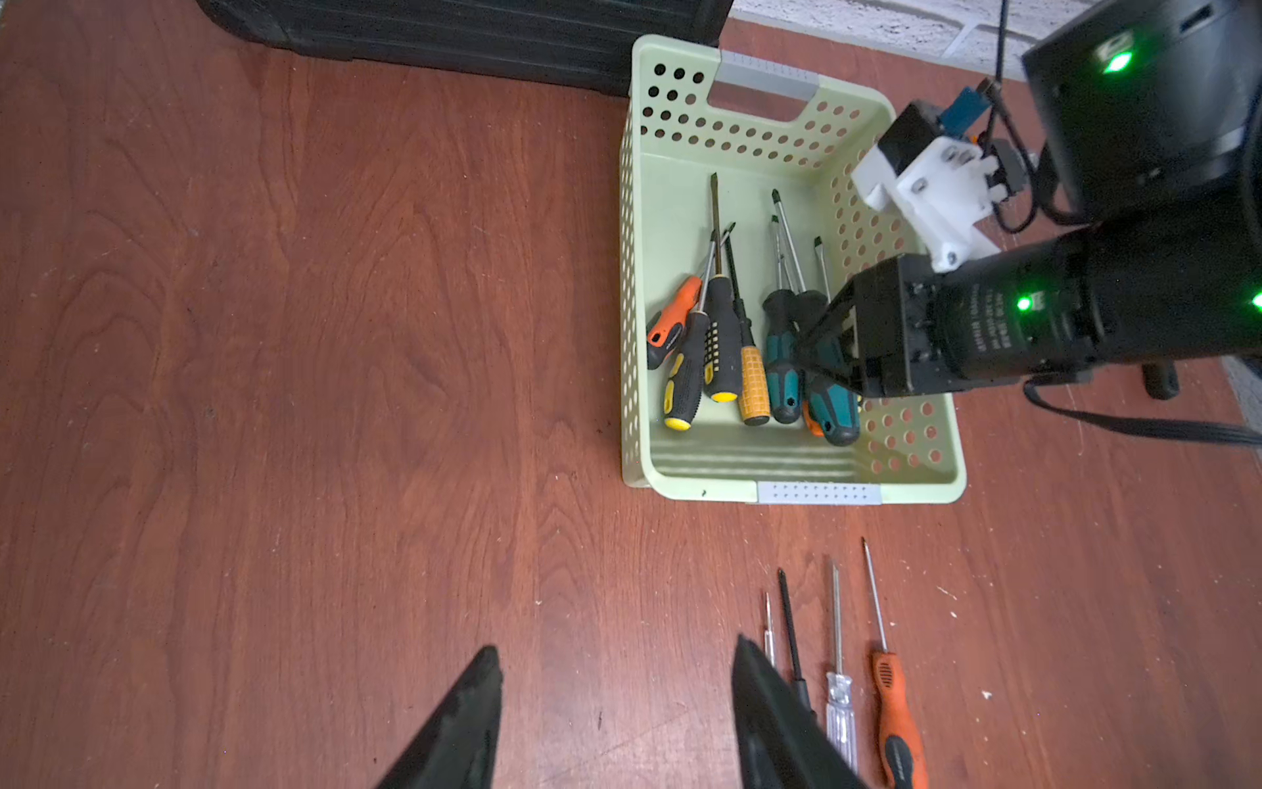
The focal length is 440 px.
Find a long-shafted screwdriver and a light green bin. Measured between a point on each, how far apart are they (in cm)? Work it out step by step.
Long-shafted screwdriver: pixel (756, 406), depth ≈ 32.9 cm
Light green bin: pixel (725, 461), depth ≈ 33.0 cm
Gap across the image ≈ 4.5 cm
Depth gap = 33.0 - 32.9 = 0.1 cm
Straight-line distance = √(gap across the image² + depth gap²) = √(4.5² + 0.1²) = 4.5 cm
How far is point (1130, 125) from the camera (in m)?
0.155
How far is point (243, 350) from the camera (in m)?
0.281
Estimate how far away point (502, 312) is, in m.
0.324
